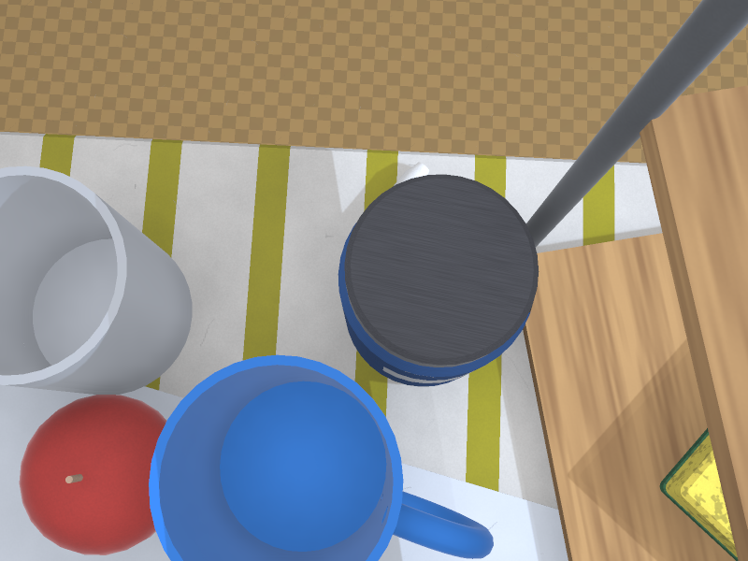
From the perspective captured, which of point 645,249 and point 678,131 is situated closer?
point 678,131

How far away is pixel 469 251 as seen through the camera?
25.9 cm

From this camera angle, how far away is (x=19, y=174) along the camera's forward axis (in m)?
0.265

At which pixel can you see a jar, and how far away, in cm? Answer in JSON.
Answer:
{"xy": [437, 280], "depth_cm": 25.7}

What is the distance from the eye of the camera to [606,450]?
1.112 feet

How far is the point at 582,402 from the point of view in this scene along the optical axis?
0.342 meters

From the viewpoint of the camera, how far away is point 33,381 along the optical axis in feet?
0.834

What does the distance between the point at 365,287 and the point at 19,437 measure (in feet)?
0.605

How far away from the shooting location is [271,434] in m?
0.344

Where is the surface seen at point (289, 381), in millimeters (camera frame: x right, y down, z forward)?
(-35, 41, 337)

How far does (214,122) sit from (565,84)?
587 millimetres

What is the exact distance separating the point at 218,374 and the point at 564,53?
1.257m

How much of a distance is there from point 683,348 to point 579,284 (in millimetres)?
51

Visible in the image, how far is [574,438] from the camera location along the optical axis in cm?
34.0

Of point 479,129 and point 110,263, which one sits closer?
point 110,263

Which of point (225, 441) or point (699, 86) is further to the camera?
point (699, 86)

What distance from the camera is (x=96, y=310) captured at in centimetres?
35.2

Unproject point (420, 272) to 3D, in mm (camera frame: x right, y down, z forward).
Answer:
(15, -2, 258)
